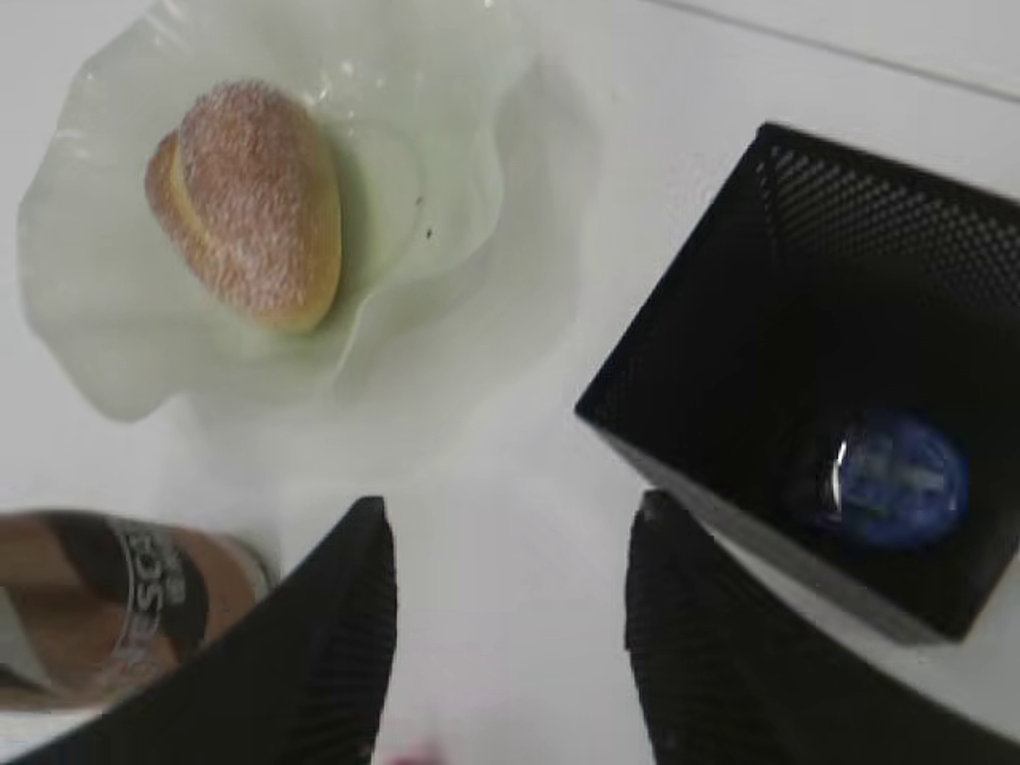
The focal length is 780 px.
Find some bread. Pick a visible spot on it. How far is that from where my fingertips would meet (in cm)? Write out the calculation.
Where the fingertips would meet: at (505, 516), depth ≈ 12.1 cm
Bread: at (247, 200), depth ≈ 27.5 cm
Ahead = object depth − fingertip depth = 27.5 − 12.1 = 15.4 cm
Right of the fingertips ≈ -9.2 cm
Down from the fingertips ≈ -7.9 cm
Total distance = √(ahead² + right² + down²) = √(15.4² + (-9.2)² + (-7.9)²) = 19.6 cm
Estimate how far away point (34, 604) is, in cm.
19.7
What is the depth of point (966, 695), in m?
0.20
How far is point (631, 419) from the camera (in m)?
0.16
